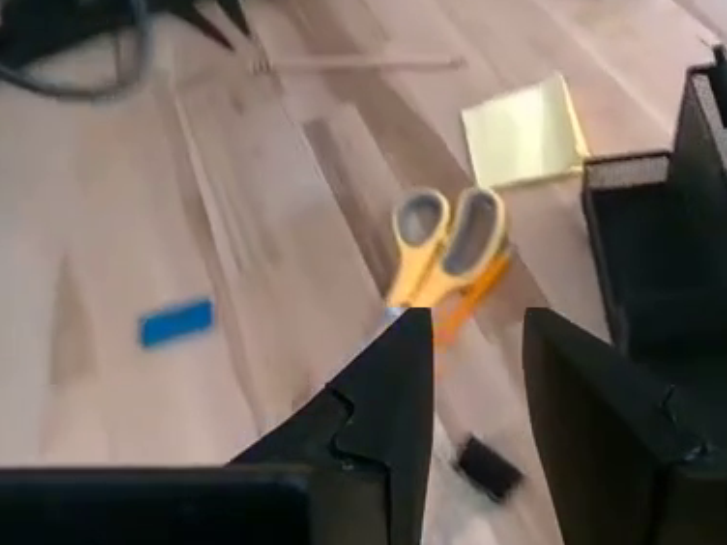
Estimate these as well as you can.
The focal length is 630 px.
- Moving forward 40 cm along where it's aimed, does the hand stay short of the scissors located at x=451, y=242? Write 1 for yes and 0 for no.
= 0
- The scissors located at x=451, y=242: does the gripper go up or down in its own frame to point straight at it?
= down
